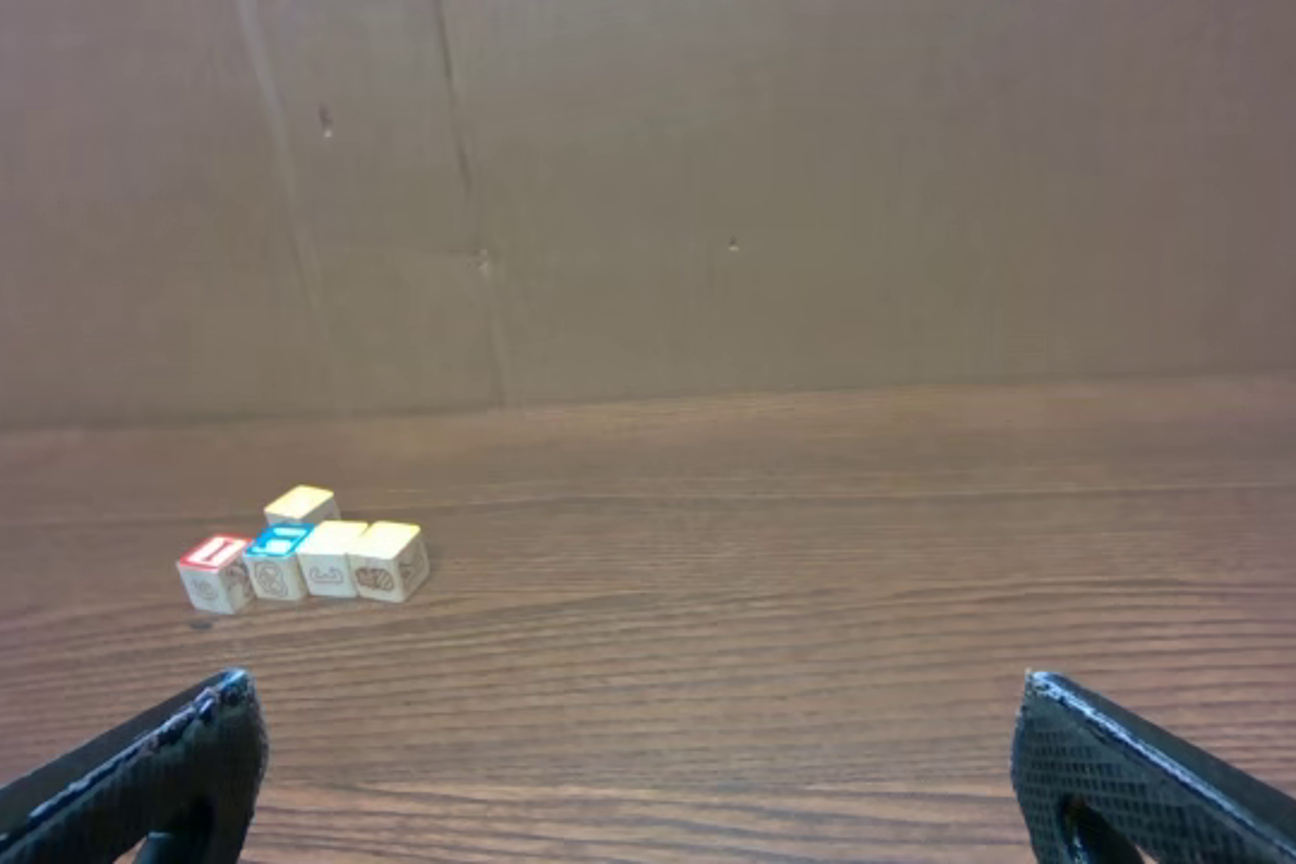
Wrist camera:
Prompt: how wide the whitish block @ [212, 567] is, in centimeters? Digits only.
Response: 3.4

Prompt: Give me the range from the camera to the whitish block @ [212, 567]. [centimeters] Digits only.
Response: 41.3

